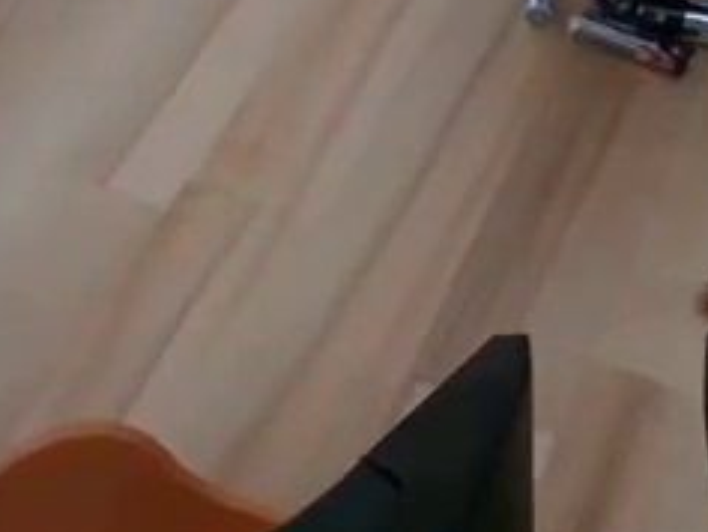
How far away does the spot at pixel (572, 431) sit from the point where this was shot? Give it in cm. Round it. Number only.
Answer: 26
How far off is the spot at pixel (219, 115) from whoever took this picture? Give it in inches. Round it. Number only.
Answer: 13
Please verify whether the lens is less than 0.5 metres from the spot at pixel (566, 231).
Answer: yes
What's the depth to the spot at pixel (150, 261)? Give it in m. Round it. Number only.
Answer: 0.31
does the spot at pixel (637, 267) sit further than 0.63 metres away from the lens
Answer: no
